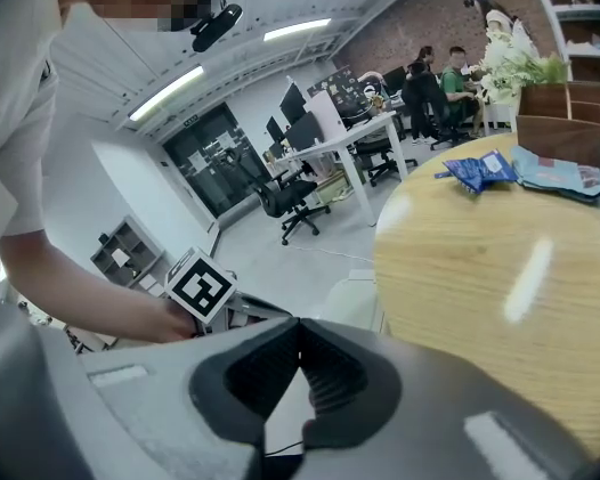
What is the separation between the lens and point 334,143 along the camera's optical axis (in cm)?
102.6

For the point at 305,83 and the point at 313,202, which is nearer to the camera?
the point at 313,202

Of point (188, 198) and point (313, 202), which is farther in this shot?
point (188, 198)

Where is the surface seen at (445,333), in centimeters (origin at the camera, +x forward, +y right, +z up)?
(9.7, 10.8, -7.1)

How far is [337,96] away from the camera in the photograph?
3.205 feet

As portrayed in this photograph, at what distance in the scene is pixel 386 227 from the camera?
227 millimetres

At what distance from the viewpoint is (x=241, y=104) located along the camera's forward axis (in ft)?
10.81

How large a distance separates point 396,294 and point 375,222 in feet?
4.49

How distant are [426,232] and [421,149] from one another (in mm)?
2825

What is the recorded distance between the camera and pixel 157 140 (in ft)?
9.14

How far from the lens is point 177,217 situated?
2444mm

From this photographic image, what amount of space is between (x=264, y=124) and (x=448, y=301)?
465.5cm

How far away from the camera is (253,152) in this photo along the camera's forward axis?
388.8 centimetres

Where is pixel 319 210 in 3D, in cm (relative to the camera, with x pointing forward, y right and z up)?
(194.2, 23.0, 34.0)

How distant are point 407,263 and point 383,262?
27mm

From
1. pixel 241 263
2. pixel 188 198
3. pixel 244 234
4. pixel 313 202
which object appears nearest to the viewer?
pixel 241 263

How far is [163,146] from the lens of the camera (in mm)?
3162

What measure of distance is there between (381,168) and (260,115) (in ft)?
10.87

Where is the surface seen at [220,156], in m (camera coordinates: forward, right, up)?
(3.710, -1.936, 2.024)

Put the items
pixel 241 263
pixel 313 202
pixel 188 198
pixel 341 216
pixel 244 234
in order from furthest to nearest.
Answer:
pixel 188 198 > pixel 244 234 > pixel 313 202 > pixel 241 263 > pixel 341 216

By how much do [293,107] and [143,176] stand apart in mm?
2430

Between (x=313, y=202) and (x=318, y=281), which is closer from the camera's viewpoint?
(x=318, y=281)

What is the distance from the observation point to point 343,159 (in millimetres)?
1105
